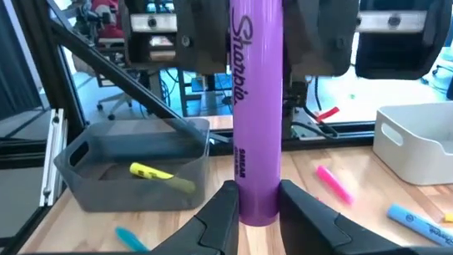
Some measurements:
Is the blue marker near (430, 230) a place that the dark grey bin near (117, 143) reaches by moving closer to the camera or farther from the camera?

closer

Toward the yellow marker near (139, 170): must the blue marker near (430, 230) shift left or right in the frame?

left

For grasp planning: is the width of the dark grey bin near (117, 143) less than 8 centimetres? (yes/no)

no

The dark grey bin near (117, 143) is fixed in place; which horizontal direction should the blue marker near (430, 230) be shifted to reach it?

left

